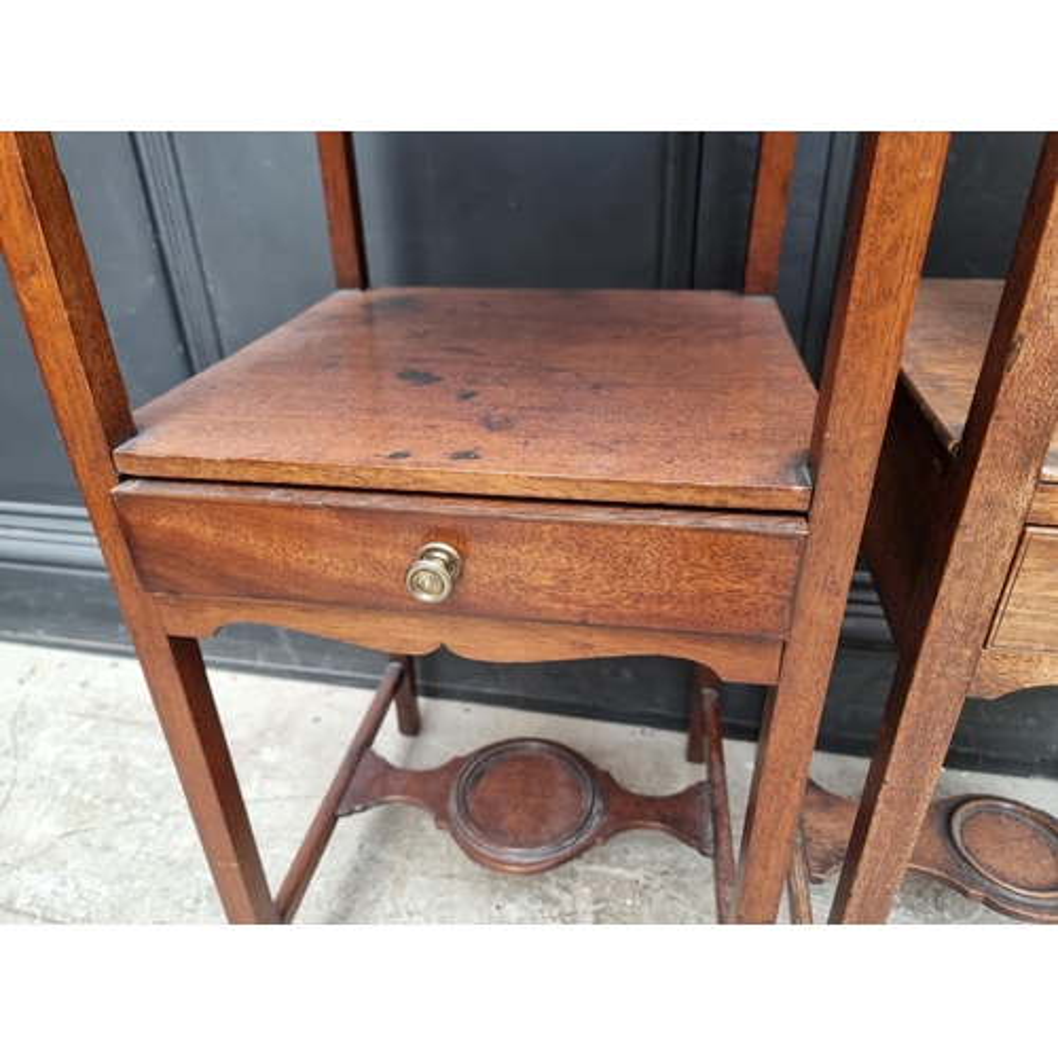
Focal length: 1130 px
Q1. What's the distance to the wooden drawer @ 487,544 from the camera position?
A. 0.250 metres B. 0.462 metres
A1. B

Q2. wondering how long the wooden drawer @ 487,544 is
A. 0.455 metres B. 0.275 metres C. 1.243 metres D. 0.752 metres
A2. B

